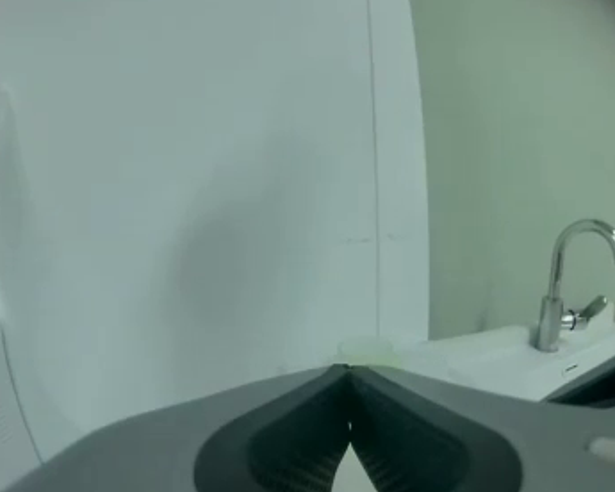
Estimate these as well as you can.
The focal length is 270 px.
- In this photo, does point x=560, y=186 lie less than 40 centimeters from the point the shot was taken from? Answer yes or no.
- no
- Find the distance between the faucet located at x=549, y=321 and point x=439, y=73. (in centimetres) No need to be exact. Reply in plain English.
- Best guess: 74 centimeters.
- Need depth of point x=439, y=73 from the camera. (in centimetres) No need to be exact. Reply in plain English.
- Close to 67 centimeters.
